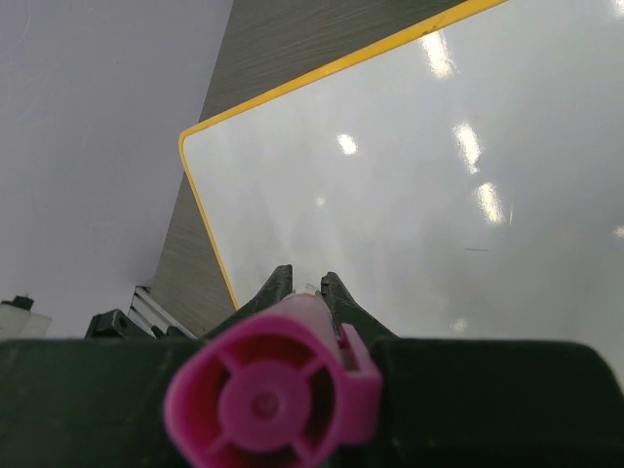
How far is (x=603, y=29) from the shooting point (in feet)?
0.40

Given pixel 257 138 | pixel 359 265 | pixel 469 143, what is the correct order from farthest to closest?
pixel 257 138 > pixel 359 265 > pixel 469 143

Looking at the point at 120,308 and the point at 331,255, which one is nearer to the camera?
the point at 331,255

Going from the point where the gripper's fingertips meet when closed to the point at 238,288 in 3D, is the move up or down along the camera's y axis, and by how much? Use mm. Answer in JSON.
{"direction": "down", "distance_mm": 37}

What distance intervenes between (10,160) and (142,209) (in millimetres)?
227

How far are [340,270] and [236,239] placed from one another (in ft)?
0.41

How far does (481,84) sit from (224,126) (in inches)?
7.75

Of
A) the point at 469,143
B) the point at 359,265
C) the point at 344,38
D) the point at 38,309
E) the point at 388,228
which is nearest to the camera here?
the point at 469,143

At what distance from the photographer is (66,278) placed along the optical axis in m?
0.71

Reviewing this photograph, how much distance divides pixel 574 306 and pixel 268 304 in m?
0.14

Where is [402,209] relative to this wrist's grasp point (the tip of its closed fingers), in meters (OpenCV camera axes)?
(0.051, -0.031, 0.059)

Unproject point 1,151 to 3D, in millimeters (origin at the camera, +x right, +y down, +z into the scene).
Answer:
(-512, -135, 620)

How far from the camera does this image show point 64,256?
0.71 meters

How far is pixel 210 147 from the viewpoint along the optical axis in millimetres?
319

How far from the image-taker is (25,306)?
7.36 inches

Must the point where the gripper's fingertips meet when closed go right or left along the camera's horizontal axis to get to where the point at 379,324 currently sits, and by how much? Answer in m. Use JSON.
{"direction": "right", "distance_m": 0.019}

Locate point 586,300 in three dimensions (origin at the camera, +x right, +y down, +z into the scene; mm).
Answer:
(114, 28, 157)

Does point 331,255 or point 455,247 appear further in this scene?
point 331,255

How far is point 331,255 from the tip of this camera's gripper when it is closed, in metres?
0.11

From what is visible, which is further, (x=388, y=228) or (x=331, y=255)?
(x=331, y=255)

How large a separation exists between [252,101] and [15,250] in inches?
24.83

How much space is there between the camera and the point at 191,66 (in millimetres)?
784

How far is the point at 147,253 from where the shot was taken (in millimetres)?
801

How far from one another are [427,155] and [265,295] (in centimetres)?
11.5

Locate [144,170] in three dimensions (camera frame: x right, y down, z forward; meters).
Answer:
(-0.340, -0.128, 0.766)

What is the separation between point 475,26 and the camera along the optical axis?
0.15 m

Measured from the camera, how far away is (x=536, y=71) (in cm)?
14.0
